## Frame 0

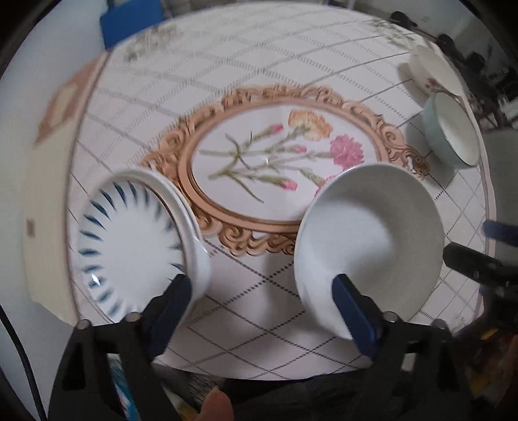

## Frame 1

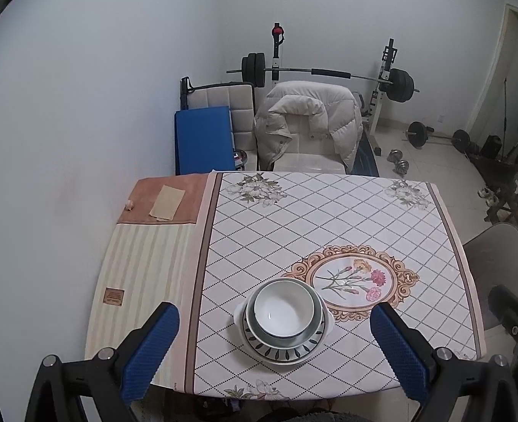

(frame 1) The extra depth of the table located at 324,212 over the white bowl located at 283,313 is 10.5 inches.
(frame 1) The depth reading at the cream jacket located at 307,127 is 48.0 inches.
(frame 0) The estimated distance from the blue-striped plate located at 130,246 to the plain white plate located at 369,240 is 10.8 inches.
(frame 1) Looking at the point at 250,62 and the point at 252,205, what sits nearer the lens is the point at 252,205.
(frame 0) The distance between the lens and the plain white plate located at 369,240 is 7.5 inches.
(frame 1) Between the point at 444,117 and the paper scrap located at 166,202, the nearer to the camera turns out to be the paper scrap located at 166,202.
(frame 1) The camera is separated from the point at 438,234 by 24.3 inches.
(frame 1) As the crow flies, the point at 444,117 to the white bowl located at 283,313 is 121.7 inches.
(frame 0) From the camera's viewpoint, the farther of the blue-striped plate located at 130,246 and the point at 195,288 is the blue-striped plate located at 130,246.
